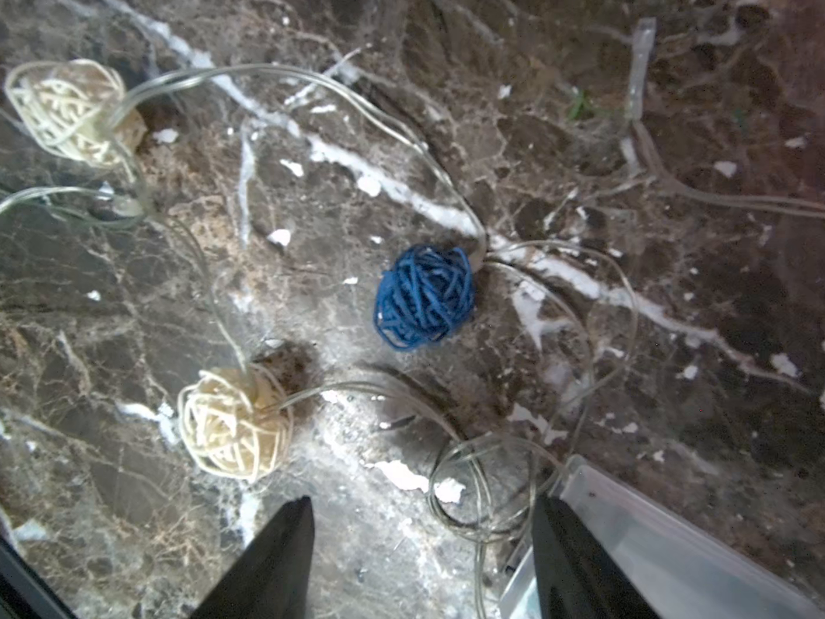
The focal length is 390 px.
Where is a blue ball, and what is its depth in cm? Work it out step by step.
Location: (424, 296)
Edge pixels: (376, 298), (474, 298)
Apparent span = 474 - 376 = 98 px
Real span ≈ 2.9 cm
Depth = focal length × real span / apparent span = 390 × 2.9 / 98 = 11.5 cm
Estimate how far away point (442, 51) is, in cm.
12.8
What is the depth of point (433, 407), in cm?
13.5
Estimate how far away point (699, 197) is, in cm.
12.0
